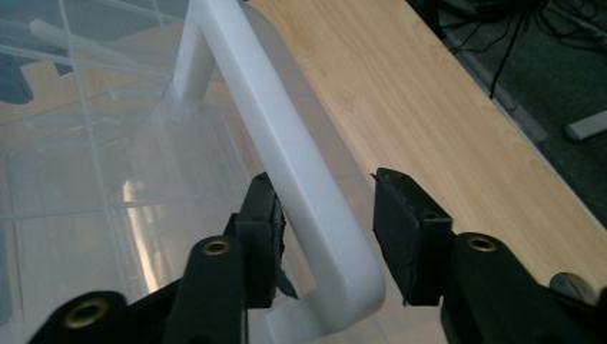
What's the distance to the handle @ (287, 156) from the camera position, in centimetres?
9.0 centimetres
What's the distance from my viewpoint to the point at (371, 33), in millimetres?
466 millimetres
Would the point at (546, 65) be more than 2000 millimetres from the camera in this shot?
no
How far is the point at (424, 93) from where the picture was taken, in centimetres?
42.1 centimetres
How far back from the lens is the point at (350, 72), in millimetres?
434 millimetres
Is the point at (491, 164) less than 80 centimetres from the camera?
yes
